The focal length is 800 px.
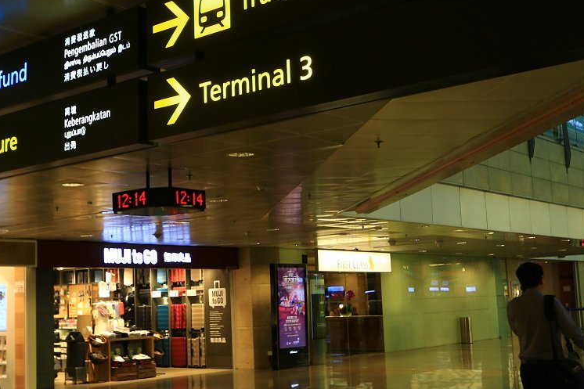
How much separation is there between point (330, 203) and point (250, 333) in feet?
25.4

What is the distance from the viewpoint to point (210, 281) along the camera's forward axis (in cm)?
1983

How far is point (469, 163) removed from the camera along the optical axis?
34.4 ft

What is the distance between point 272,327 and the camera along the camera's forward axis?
762 inches

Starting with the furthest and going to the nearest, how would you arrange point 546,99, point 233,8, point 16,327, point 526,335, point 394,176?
point 16,327, point 394,176, point 546,99, point 526,335, point 233,8

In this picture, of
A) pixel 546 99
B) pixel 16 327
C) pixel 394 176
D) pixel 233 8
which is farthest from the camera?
pixel 16 327

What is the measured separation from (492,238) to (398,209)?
5709mm

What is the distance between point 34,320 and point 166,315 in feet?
19.3

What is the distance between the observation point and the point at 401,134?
8246 millimetres

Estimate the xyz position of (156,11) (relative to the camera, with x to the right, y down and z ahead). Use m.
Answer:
(-0.72, -0.97, 4.20)

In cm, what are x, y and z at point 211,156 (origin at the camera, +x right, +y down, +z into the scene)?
(-79, -38, 781)

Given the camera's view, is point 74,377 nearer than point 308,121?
No

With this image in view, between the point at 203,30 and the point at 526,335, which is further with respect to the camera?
the point at 526,335

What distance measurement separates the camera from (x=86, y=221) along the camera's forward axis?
13050 millimetres

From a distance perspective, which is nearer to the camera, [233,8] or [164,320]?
[233,8]

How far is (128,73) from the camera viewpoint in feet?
14.4

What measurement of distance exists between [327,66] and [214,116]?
26.7 inches

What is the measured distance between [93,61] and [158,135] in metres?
0.67

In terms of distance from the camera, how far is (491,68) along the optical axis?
310cm

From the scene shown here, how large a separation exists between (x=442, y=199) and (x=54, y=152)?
1199 centimetres

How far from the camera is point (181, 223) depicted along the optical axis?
13.8 meters

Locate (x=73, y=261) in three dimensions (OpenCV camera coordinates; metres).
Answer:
(-4.51, 1.39, 16.23)

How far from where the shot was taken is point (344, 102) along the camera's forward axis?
11.4 feet
